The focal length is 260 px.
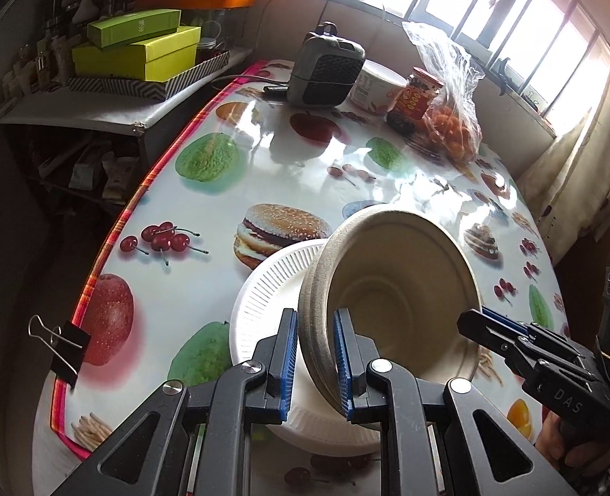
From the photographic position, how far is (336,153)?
346 millimetres

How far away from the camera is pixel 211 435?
0.049 metres

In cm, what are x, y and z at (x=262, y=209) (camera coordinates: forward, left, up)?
(25.9, 4.3, 3.9)

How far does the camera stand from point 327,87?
1.187ft

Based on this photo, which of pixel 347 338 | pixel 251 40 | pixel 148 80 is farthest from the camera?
pixel 251 40

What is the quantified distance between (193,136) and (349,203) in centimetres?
21.8

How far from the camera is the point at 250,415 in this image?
0.216ft

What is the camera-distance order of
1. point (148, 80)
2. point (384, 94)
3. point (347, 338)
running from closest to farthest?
point (347, 338) < point (148, 80) < point (384, 94)

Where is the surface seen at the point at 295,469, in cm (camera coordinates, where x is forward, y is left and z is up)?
(14.0, 0.9, -16.3)

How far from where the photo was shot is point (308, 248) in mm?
221

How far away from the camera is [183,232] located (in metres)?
0.222

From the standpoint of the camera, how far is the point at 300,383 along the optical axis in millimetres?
162

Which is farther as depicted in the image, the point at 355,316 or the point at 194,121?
the point at 194,121

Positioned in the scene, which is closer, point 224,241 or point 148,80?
point 224,241

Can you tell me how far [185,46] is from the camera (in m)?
0.335

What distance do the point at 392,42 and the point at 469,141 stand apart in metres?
0.352

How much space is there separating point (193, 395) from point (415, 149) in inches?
19.44

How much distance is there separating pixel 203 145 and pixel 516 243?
1.816ft

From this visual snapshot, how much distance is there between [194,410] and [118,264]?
185mm

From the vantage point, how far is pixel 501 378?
220mm

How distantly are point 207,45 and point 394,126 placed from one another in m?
0.426

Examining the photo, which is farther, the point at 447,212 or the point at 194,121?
the point at 447,212

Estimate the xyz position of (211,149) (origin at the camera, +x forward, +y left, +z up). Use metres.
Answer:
(0.287, 0.114, 0.120)
